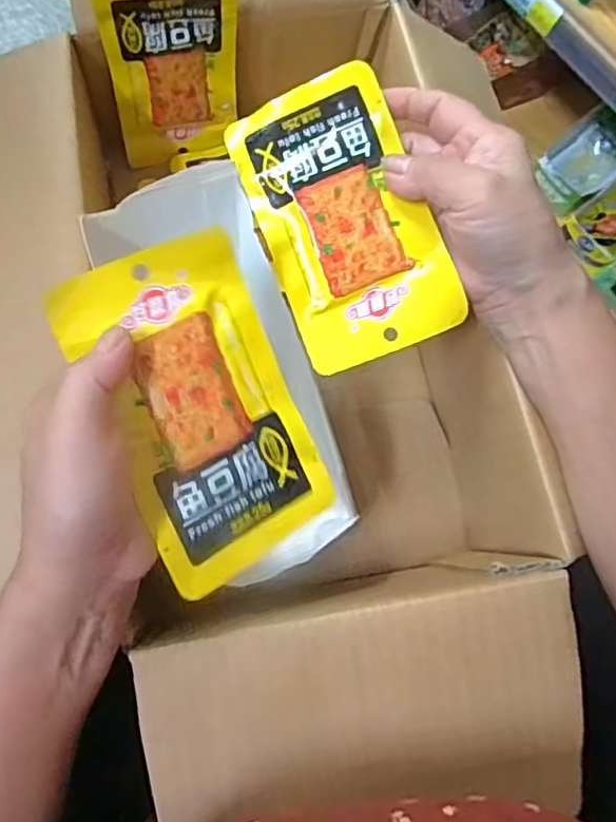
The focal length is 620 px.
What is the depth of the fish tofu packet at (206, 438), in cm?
28.5
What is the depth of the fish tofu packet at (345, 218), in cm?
33.8
